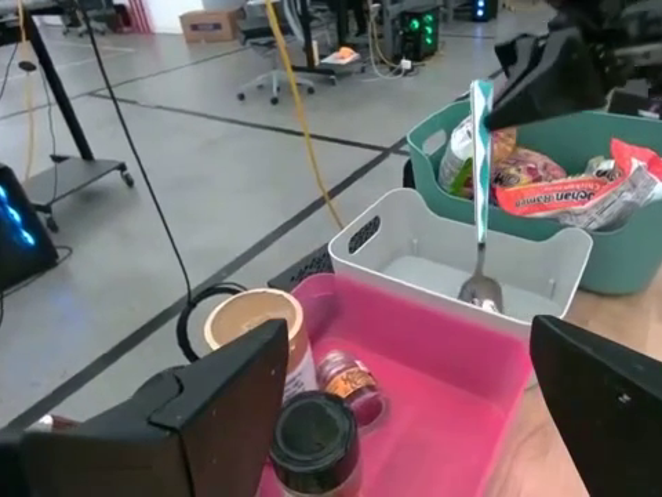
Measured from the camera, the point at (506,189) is 40.9 cm away.
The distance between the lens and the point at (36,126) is 355.4 cm.
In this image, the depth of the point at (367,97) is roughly 373.6 cm.
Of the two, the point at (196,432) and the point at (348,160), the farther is the point at (348,160).
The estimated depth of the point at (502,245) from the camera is 41.5 cm.
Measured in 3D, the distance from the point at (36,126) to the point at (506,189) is 404.7 cm.
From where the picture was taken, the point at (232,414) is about 7.6 cm away.
